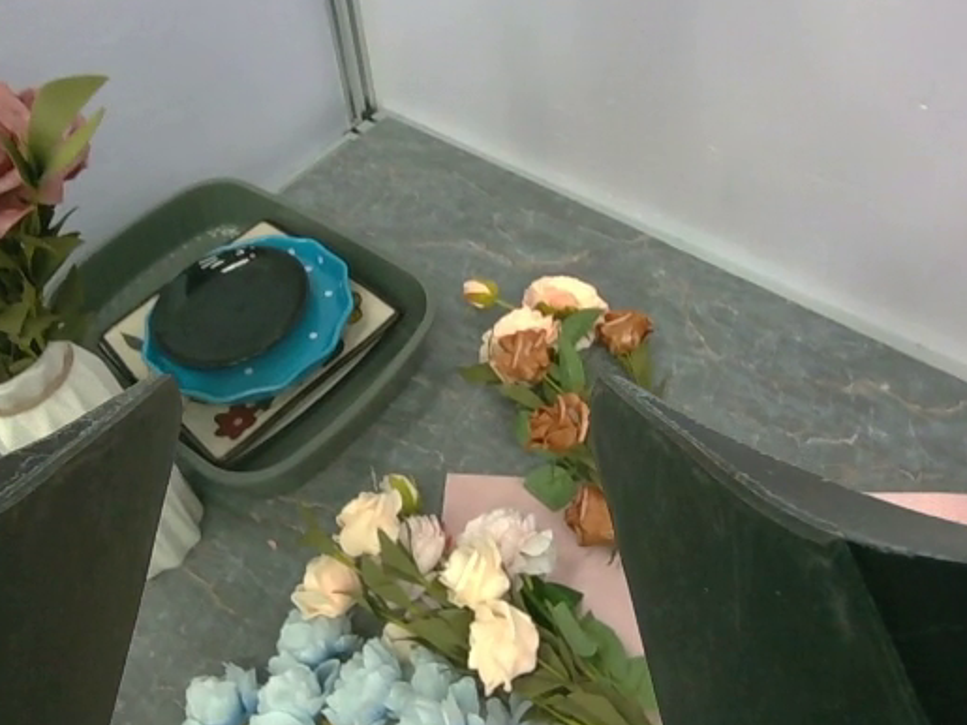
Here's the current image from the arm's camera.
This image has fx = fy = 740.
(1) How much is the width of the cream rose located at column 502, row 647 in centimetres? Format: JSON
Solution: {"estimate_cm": 3.7}
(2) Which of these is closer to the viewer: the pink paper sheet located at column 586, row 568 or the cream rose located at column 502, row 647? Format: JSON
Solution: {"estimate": "cream rose"}
